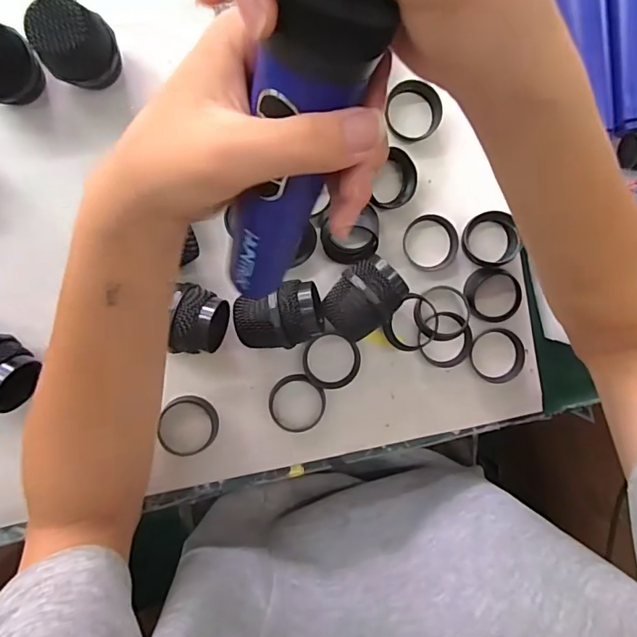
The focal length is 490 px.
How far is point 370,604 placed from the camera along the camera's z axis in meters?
0.39

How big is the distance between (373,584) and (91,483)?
240mm

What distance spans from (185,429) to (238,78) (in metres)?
0.28

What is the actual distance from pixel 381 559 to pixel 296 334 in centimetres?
22.2

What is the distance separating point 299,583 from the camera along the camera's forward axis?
410mm

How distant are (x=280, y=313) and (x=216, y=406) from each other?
0.10 metres

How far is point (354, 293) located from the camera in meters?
0.34

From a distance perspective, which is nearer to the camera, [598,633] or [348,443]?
[598,633]

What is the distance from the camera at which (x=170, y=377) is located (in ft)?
1.25

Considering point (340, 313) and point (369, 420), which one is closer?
point (340, 313)

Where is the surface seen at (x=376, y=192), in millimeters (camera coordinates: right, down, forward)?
(47, -100, 378)

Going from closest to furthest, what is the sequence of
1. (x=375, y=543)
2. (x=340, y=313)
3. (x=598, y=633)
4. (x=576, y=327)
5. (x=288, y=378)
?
1. (x=598, y=633)
2. (x=576, y=327)
3. (x=340, y=313)
4. (x=288, y=378)
5. (x=375, y=543)

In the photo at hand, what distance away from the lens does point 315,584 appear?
1.361 feet

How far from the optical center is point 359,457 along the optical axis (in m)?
0.40

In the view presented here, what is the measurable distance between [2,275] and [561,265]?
1.242ft

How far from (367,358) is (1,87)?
12.22 inches

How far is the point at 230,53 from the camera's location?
18.0 centimetres

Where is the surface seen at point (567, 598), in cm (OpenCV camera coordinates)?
(14.3, 15.9, 27.2)

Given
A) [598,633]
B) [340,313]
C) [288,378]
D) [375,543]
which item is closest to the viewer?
[598,633]

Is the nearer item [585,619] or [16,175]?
[585,619]

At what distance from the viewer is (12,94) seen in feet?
1.14

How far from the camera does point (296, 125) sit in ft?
0.53

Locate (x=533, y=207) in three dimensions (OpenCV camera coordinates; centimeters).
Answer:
(11.2, -5.7, 24.1)
